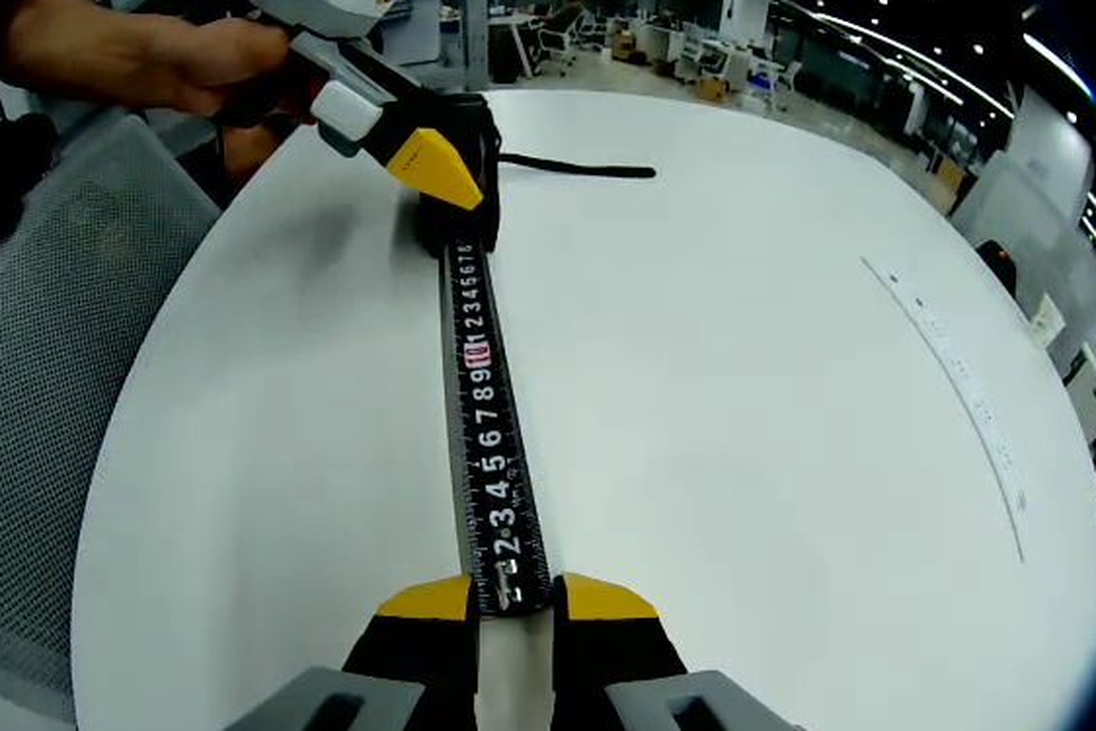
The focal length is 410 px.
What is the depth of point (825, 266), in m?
0.255
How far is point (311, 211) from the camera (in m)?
0.281
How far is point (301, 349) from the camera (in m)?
0.191
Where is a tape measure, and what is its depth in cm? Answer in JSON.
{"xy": [509, 574], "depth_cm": 11.1}
